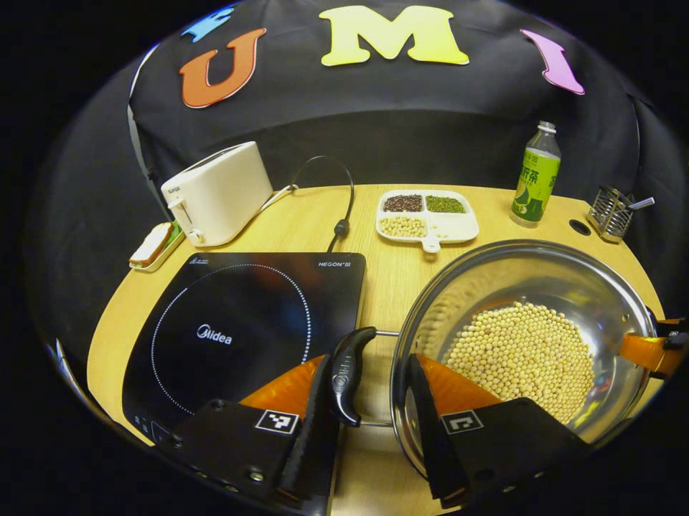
Prompt: Which object has the greater depth, the induction cooktop at 242,329 or the spot at 419,383?
Response: the induction cooktop at 242,329

Prompt: What's the camera's distance to the pot at 522,345?
Response: 6.1 inches

Prompt: Which is farther from the spot the photo was taken from, the spot at 255,345 or the spot at 311,127?
Response: the spot at 311,127

Prompt: Please compare the spot at 428,344 and the spot at 319,285 and say which is nearer to the camera.
Response: the spot at 428,344

